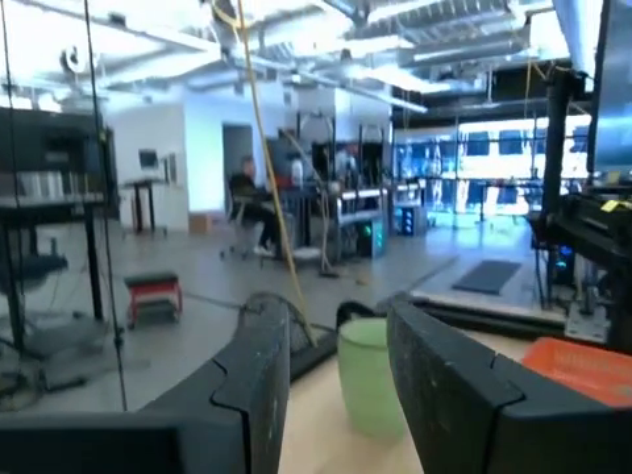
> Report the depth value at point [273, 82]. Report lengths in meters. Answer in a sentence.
It's 5.63 m away.
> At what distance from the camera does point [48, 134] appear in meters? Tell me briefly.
Around 2.37 m.
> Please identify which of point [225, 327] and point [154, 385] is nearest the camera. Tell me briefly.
Closer: point [154, 385]
